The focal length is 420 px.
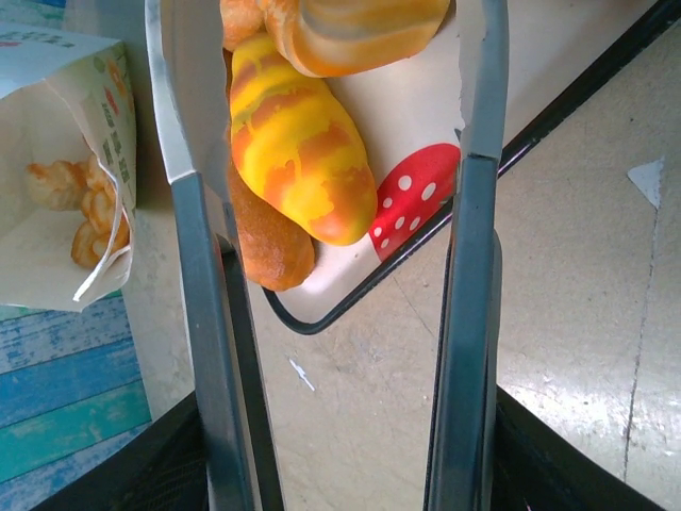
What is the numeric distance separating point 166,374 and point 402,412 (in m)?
0.467

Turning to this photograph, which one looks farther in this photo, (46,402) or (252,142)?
(46,402)

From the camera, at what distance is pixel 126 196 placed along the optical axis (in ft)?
1.146

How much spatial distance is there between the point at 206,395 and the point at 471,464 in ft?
0.159

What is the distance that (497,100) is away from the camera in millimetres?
82

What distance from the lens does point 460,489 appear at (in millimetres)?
70

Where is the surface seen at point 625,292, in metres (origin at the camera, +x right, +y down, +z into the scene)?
(0.093, 0.013, 0.135)

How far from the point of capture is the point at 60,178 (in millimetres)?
448

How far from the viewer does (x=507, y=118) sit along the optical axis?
0.497 ft

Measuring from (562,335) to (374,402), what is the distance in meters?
0.125

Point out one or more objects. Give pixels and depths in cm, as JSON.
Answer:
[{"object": "paper bag", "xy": [108, 112], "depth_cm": 34.6}]

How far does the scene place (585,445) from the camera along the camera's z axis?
154 mm

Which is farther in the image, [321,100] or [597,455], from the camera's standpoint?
[321,100]

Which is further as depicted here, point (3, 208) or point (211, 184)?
point (3, 208)

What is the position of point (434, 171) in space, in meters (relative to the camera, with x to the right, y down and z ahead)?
(0.040, -0.035, 0.179)

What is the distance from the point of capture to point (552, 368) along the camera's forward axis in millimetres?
158

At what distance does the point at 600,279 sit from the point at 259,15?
0.641 ft

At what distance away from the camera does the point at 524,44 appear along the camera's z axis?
142mm
